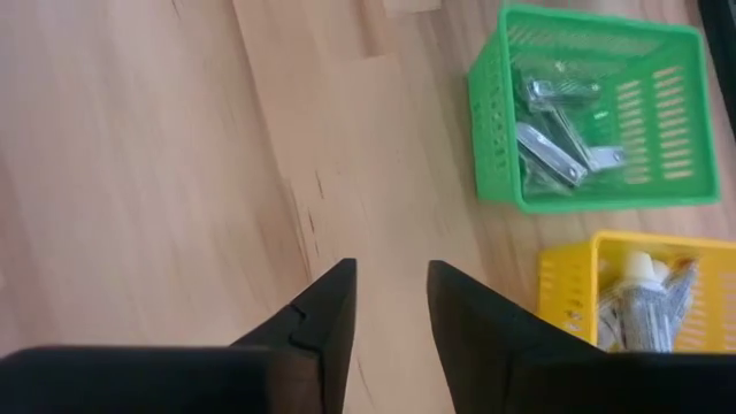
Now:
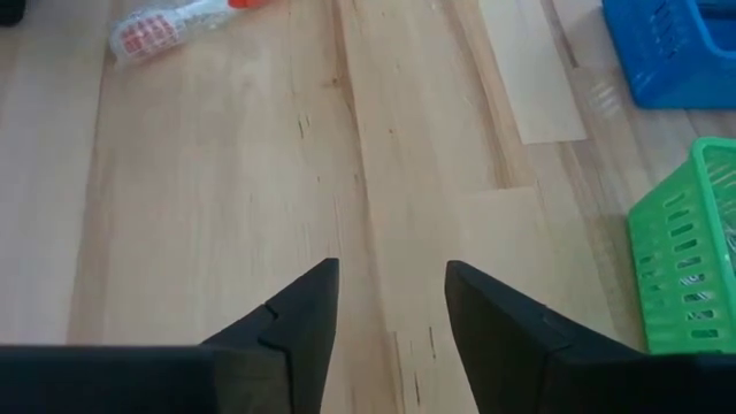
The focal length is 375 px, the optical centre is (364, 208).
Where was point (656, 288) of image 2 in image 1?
[480, 128]
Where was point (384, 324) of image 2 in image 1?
[280, 179]
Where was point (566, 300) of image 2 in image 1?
[420, 145]
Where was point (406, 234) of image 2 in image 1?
[290, 104]
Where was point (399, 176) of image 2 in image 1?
[278, 52]
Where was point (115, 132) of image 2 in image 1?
out of view
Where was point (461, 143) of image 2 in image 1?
[332, 16]
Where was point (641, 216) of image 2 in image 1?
[474, 74]
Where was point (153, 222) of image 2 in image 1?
[42, 114]
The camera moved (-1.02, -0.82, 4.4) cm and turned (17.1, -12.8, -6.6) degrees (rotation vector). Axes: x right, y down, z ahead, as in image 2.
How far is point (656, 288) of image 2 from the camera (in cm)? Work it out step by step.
Match in image 1: (480, 128)
Lens distortion: small
Corrected for the turn = (480, 128) rotated by (-17.1, 12.8, 6.6) degrees = (581, 259)
Shift in x = 581 − 656 = -75 px
Pixels from centre = 581 − 364 = 217 px
Depth = (focal length × move right − pixels from centre × move ahead) / shift = (375 × (-1.02) − 217 × 4.4) / (-75) = (-382.5 − 954.8) / (-75) = -1337.3 / (-75) = 17.8 cm
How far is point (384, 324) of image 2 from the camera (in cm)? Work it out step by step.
Match in image 1: (280, 179)
Lens distortion: small
Corrected for the turn = (280, 179) rotated by (-17.1, 12.8, 6.6) degrees = (362, 287)
Shift in y = 287 − 324 = -37 px
Pixels from centre = 287 − 208 = 79 px
Depth = (focal length × move down − pixels from centre × move ahead) / shift = (375 × (-0.82) − 79 × 4.4) / (-37) = (-307.5 − 347.6) / (-37) = -655.1 / (-37) = 17.7 cm
